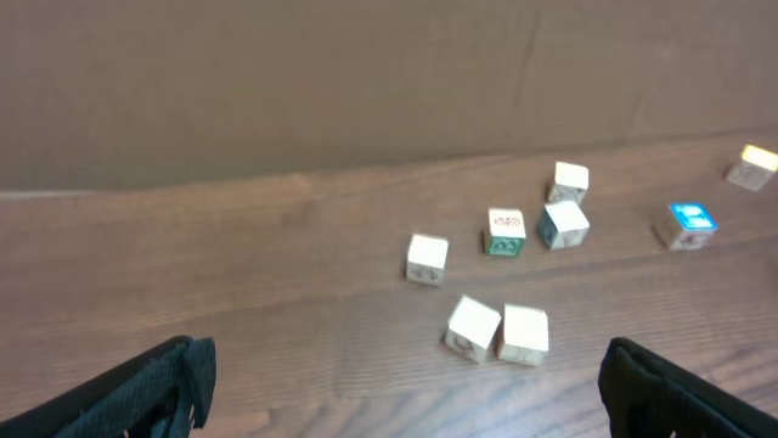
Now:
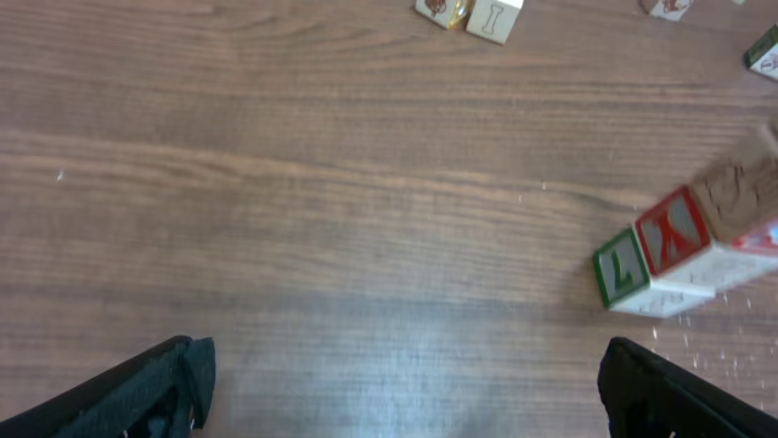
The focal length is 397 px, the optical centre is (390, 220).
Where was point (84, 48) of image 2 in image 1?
out of view
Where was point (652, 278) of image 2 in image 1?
out of view
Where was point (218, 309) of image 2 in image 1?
out of view
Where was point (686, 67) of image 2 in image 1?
[724, 319]
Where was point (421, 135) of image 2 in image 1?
out of view
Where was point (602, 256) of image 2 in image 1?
out of view
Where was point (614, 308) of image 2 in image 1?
out of view
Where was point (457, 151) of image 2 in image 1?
out of view
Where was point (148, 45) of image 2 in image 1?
out of view
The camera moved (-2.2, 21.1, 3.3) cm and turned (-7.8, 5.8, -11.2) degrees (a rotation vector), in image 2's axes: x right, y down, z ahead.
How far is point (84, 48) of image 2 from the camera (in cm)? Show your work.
Match in image 1: out of view, so can't triangulate
Estimated depth: about 21.2 cm
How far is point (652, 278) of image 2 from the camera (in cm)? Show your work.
Match in image 1: out of view, so can't triangulate
Estimated depth: about 15.8 cm
